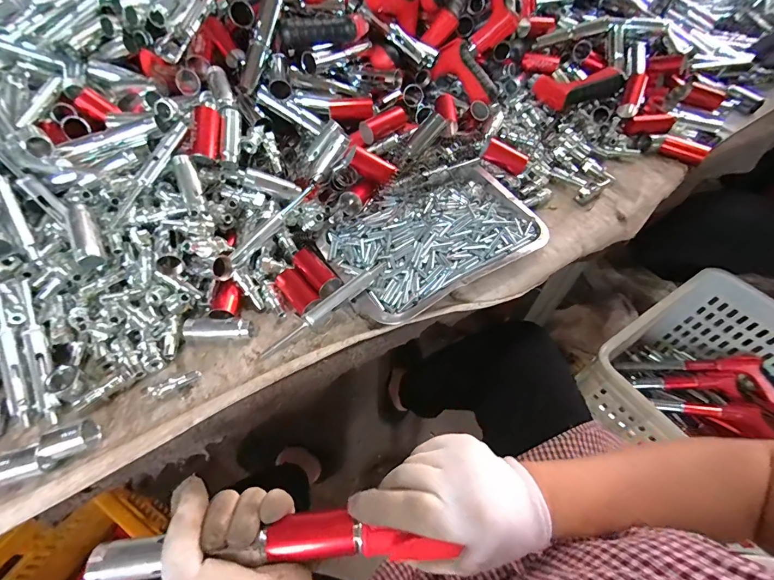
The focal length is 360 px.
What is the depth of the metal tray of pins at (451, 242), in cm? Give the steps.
Endpoints: (355, 311), (534, 212)
Actual size ≈ 25.5 cm
Size in the image = √((534 - 355)² + (311 - 212)²) = 205 px
Depth = focal length × actual size / size in the image = 360 × 25.5 / 205 = 44.8 cm
